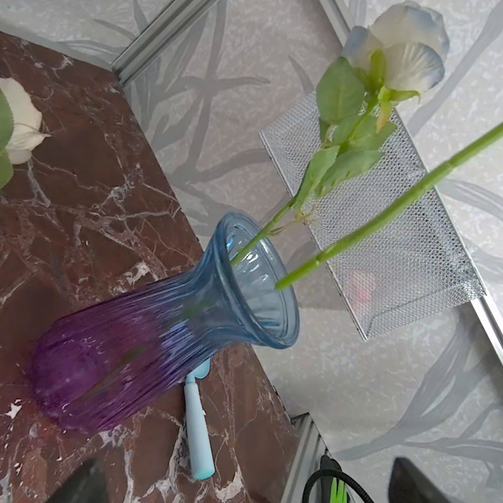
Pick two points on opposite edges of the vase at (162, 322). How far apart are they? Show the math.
Physical span ~ 22.8 cm
Endpoints: (32, 383), (284, 267)
Span in the image = sqrt((284 - 32)**2 + (383 - 267)**2) = 277 px
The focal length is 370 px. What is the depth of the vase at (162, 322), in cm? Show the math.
Depth = focal length * physical span / span in the image = 370 * 22.8 / 277 = 30.5 cm
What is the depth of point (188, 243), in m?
0.643
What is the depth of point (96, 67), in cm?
62.5
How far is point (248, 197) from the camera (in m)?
0.709
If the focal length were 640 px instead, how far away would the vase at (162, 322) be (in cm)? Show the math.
Depth = focal length * physical span / span in the image = 640 * 22.8 / 277 = 52.7 cm
